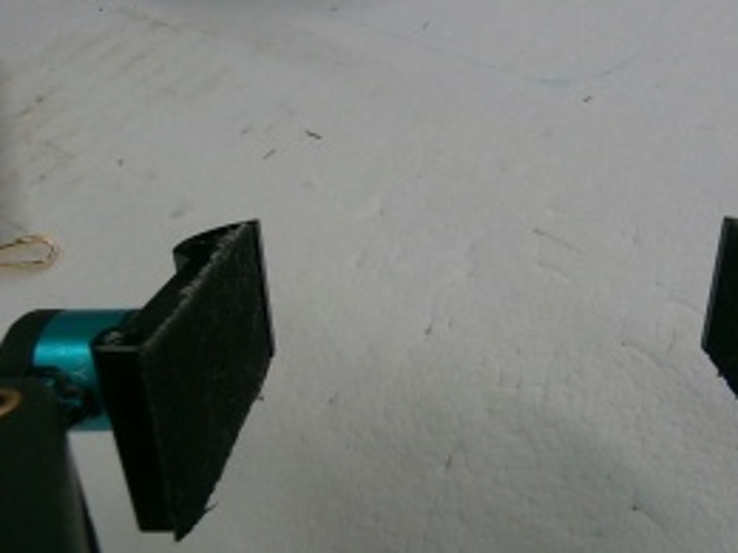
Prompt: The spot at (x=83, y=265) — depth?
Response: 6.6 inches

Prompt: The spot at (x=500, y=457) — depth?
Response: 4.8 inches

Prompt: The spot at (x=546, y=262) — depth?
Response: 6.1 inches

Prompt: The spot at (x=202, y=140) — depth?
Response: 7.8 inches

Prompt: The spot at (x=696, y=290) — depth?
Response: 5.7 inches

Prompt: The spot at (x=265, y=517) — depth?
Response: 4.7 inches

